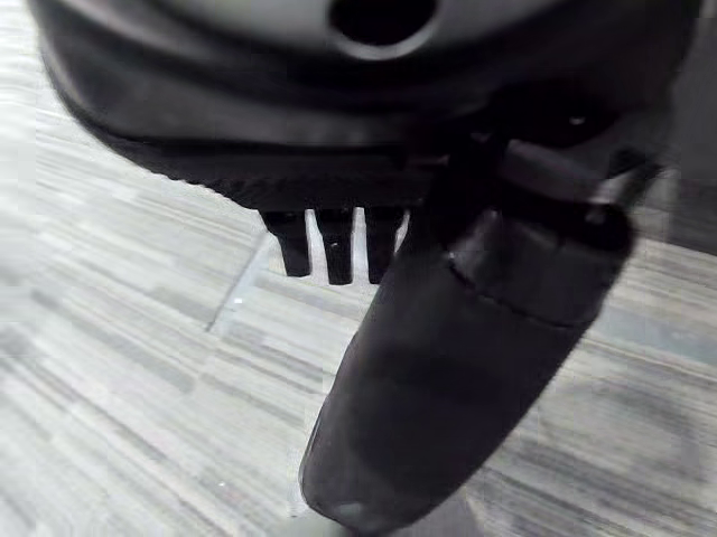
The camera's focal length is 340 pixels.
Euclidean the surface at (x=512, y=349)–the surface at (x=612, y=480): 54.1 centimetres
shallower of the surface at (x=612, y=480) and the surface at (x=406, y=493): the surface at (x=406, y=493)
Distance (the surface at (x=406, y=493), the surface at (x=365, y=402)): 3.0 centimetres
